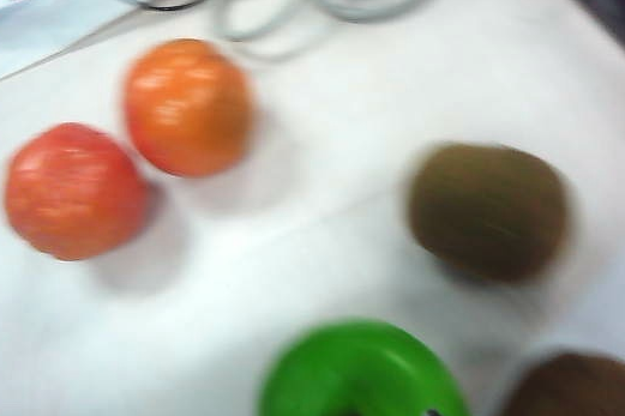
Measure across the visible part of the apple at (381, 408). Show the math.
Physical size ~ 7.5 cm
Edges: (258, 408), (466, 408)
Size in pixels = 466 - 258 = 208 px
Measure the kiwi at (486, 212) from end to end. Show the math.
Physical size ~ 5.6 cm
Edges: (463, 270), (512, 149)
Size in pixels = sqrt((512 - 463)**2 + (270 - 149)**2) = 131 px
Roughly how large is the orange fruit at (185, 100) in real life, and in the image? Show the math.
Physical size ~ 7.5 cm
Edges: (171, 41), (205, 176)
Size in pixels = sqrt((205 - 171)**2 + (176 - 41)**2) = 139 px
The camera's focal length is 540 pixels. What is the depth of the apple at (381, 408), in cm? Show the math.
Distance = focal length * physical size / size in pixels = 540 * 7.5 / 208 = 19.5 cm
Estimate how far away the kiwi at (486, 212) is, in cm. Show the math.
Distance = focal length * physical size / size in pixels = 540 * 5.6 / 131 = 23.1 cm
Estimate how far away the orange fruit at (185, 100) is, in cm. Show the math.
Distance = focal length * physical size / size in pixels = 540 * 7.5 / 139 = 29.1 cm
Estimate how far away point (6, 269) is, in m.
0.35
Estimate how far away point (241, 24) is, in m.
0.39
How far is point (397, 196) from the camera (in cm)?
29.6
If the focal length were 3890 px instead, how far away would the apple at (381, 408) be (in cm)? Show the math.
Distance = focal length * physical size / size in pixels = 3890 * 7.5 / 208 = 140.3 cm
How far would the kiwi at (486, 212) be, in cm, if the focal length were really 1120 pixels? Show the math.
Distance = focal length * physical size / size in pixels = 1120 * 5.6 / 131 = 47.9 cm
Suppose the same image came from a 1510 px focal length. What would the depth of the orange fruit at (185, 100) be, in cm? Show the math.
Distance = focal length * physical size / size in pixels = 1510 * 7.5 / 139 = 81.5 cm
